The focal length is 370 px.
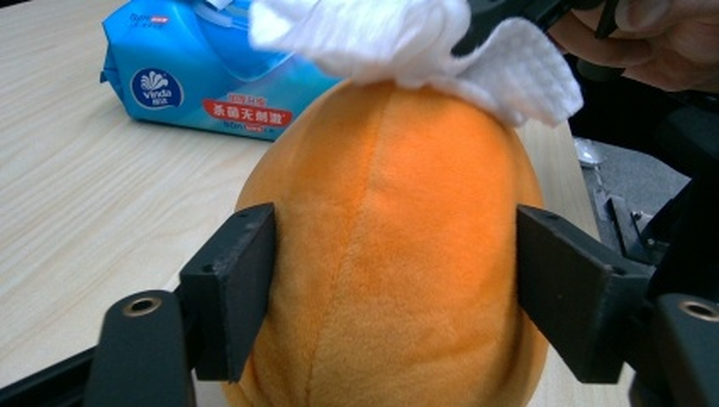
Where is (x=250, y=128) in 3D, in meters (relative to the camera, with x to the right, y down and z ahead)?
(-0.077, -0.054, 0.260)

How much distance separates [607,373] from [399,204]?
0.052 metres

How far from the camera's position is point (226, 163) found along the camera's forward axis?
24.9 cm

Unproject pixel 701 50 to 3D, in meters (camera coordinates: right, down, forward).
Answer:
(0.155, -0.070, 0.167)

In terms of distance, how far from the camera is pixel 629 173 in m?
1.446

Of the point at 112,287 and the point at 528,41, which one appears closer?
the point at 528,41

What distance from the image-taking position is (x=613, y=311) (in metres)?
0.066

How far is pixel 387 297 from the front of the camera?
0.250 ft

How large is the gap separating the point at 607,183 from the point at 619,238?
290 mm

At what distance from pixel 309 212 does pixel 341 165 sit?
0.013 metres

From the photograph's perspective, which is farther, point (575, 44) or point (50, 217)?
point (50, 217)

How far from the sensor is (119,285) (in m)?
0.176

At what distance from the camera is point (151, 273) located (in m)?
0.183

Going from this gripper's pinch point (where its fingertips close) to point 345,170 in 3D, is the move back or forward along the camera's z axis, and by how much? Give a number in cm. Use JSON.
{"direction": "back", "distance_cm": 3.0}

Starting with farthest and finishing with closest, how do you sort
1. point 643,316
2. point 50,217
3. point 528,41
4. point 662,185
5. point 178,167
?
1. point 662,185
2. point 178,167
3. point 50,217
4. point 528,41
5. point 643,316

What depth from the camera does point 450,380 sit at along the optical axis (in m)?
0.075

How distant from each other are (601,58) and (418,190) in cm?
15.3

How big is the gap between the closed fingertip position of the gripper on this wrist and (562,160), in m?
0.247

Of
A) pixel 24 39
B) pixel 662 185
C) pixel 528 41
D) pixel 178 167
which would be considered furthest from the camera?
pixel 662 185

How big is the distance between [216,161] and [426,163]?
0.202 m

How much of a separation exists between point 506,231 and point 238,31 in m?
0.219

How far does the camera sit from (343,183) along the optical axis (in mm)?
82

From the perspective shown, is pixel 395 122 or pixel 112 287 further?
pixel 112 287

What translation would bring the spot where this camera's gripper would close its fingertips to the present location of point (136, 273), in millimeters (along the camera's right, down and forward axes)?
(-120, 27, 68)

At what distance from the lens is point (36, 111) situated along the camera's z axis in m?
0.269

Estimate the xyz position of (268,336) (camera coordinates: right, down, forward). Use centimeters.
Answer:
(-2.1, 3.1, 8.5)

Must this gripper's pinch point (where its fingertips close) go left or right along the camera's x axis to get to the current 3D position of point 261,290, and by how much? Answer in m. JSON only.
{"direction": "left", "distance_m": 0.032}
